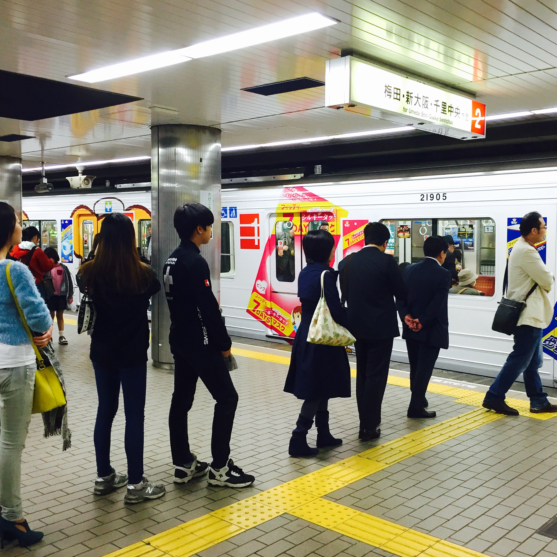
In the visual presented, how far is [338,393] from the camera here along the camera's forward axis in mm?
4695

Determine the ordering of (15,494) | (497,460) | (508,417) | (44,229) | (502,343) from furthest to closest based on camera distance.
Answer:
1. (44,229)
2. (502,343)
3. (508,417)
4. (497,460)
5. (15,494)

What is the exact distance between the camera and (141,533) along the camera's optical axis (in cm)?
354

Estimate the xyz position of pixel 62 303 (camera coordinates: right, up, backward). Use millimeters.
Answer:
(-3446, -403, -10102)

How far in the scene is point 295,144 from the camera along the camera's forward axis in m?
10.3

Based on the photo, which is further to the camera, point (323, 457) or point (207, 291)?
point (323, 457)

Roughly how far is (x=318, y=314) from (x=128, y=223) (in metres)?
1.55

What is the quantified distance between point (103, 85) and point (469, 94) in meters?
3.55

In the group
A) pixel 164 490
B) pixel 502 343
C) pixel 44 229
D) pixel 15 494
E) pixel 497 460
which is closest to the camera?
pixel 15 494

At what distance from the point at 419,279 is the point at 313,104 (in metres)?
2.24

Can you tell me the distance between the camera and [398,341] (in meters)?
8.65

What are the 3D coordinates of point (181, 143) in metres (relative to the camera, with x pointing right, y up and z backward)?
(-1.21, 1.67, -7.84)

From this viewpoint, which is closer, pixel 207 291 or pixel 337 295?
pixel 207 291

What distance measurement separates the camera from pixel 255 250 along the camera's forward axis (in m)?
10.4

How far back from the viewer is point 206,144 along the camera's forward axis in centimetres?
804

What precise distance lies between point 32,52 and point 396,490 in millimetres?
4224

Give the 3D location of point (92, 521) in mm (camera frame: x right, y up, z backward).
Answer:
(-1096, -1432, -3723)

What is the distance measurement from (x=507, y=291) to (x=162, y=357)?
427cm

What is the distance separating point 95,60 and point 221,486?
11.3 feet

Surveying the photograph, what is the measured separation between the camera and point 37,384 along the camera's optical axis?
348 cm

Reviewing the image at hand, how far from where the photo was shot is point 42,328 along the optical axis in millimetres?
3342

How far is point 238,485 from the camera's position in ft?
13.8
